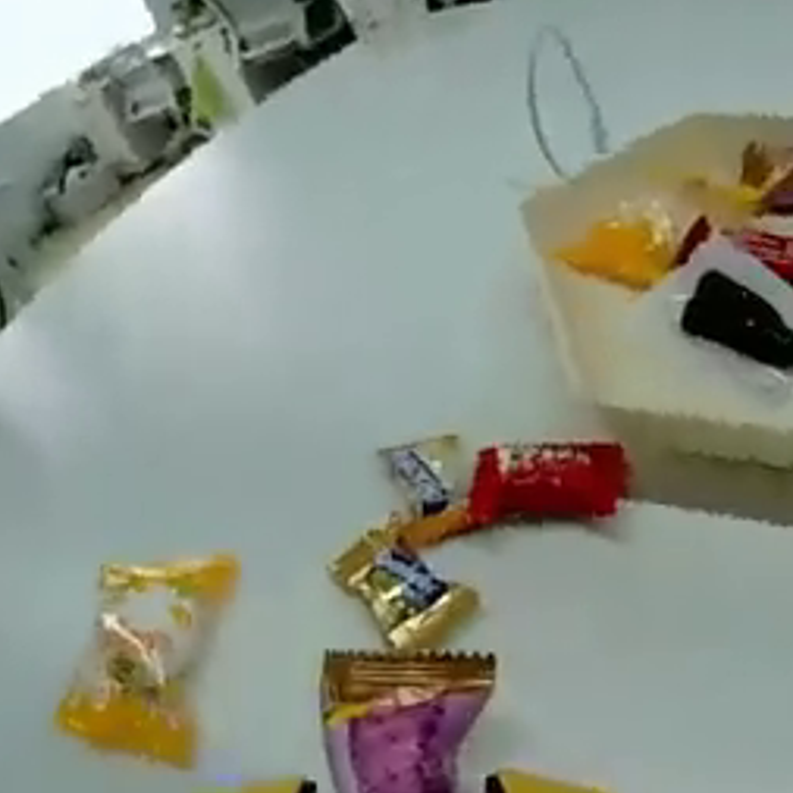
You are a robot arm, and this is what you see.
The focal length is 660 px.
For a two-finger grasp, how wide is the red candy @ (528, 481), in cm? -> The red candy @ (528, 481): about 2.1 cm.
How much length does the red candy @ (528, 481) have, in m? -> I'd guess 0.045 m.
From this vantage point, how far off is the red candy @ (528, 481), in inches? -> Depth: 7.1 in.
